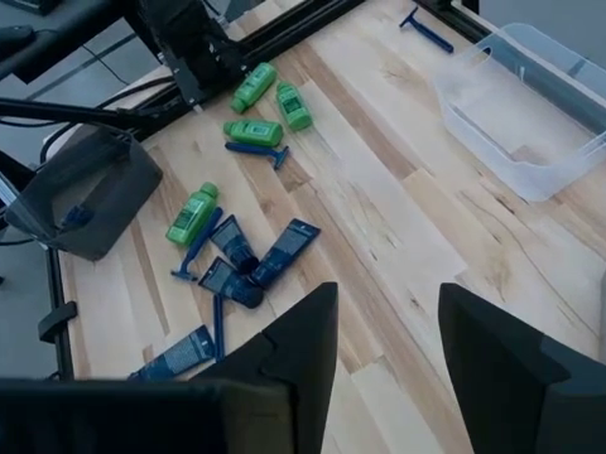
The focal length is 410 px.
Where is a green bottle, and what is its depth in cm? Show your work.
Position in the image: (191, 220)
Opposite edges: (175, 242), (214, 185)
Span in pixels = sqrt((214 - 175)**2 + (242 - 185)**2) = 69 px
True span ~ 10.0 cm
Depth = focal length * true span / span in pixels = 410 * 10.0 / 69 = 59.4 cm
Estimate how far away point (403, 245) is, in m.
0.499
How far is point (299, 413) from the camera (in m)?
0.064
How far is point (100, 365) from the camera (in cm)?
53.1
